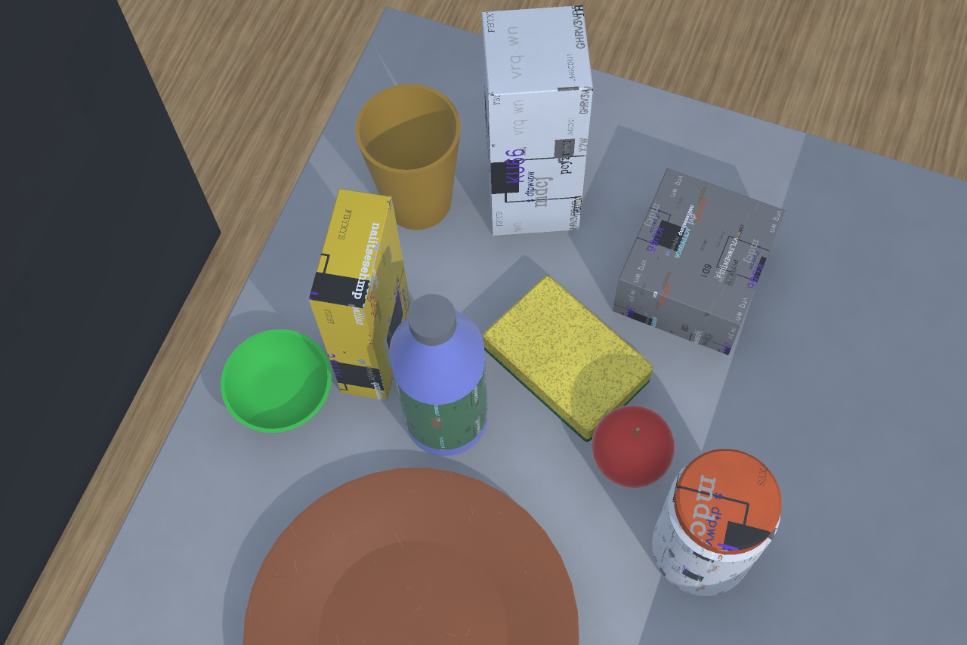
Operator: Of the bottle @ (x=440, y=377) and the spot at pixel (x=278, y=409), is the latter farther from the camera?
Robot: Yep
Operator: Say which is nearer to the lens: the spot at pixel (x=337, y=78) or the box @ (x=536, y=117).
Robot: The box @ (x=536, y=117)
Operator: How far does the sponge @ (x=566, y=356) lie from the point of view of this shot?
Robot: Roughly 94 centimeters
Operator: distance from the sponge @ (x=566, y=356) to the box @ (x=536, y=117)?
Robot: Roughly 19 centimeters
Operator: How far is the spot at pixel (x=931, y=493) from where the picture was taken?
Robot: Roughly 91 centimeters
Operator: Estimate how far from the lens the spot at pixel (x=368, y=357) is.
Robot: Roughly 88 centimeters
